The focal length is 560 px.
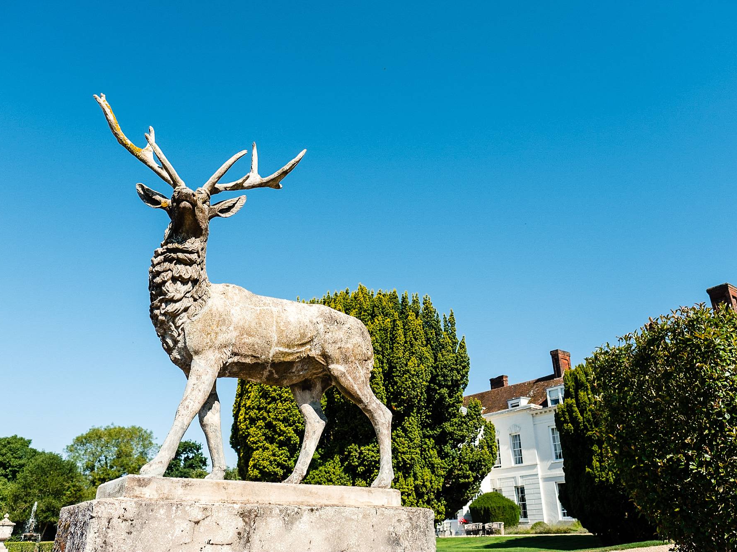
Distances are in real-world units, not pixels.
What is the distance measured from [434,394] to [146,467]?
44.7 feet

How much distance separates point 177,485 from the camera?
4.03 meters

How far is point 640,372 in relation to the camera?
10.9 m

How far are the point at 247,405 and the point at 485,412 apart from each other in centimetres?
2669

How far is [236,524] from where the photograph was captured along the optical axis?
4.03 metres

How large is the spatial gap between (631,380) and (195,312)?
9.29 m

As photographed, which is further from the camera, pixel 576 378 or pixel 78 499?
pixel 78 499

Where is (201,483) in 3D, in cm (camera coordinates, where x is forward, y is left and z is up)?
(409, 121, -151)

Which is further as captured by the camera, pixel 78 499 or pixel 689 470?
pixel 78 499

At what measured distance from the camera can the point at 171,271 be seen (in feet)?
15.4

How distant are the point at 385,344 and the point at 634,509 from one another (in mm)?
10538

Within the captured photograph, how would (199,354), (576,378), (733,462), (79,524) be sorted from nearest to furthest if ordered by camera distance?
(79,524), (199,354), (733,462), (576,378)

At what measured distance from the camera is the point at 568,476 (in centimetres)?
2171

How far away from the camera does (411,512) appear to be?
4.92 metres

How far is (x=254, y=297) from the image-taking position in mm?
5169

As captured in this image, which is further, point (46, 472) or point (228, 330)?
point (46, 472)

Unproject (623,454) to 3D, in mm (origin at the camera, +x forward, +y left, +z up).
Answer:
(10874, -4939, -3471)

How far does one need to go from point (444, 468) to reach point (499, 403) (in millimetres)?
25969

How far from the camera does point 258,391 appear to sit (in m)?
16.7

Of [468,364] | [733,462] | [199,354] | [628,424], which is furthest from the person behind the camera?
[468,364]

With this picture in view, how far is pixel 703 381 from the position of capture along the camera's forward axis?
9309 mm

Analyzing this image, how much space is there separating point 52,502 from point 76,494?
1.67 m

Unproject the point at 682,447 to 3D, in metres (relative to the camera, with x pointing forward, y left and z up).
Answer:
(9.63, -5.39, -2.95)
